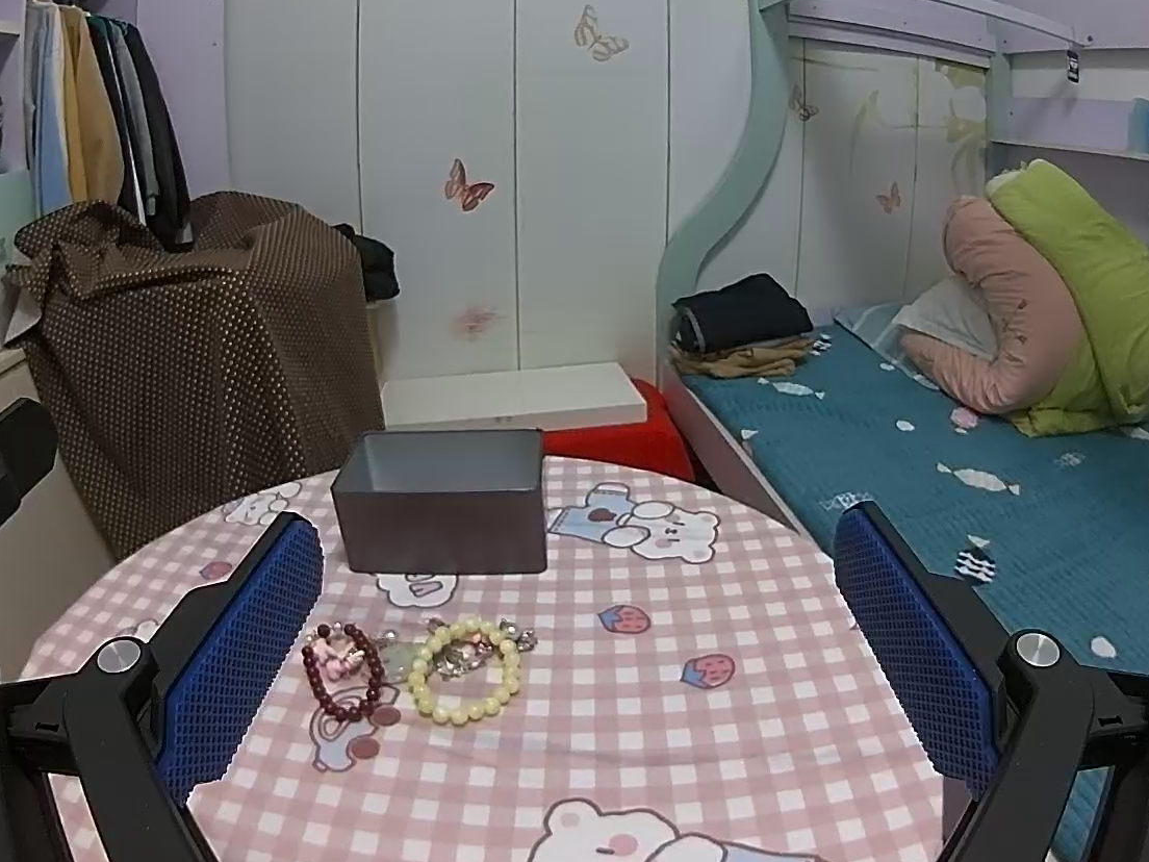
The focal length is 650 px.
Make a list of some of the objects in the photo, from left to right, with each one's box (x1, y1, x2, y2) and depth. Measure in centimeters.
1. brown dotted cloth: [10, 193, 383, 557]; 86.3 cm
2. dark gray box: [332, 430, 547, 575]; 40.8 cm
3. folded black clothes: [334, 224, 400, 303]; 149.1 cm
4. yellow bead bracelet: [406, 617, 521, 727]; 30.1 cm
5. red stool: [543, 379, 695, 482]; 148.7 cm
6. folded black clothes: [672, 274, 813, 355]; 155.1 cm
7. pink pillow: [901, 198, 1084, 414]; 110.4 cm

